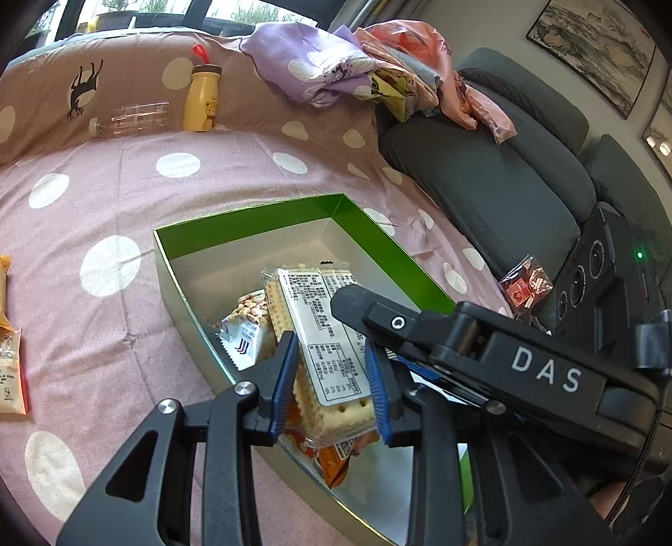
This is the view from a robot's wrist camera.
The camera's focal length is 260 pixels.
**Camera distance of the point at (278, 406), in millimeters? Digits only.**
73

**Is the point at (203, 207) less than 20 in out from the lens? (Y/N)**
Y

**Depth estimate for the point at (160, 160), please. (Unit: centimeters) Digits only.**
28.8

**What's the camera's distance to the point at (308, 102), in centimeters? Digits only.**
49.4

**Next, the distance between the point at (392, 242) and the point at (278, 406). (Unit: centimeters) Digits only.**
21.3

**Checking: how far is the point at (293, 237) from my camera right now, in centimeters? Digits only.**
27.7

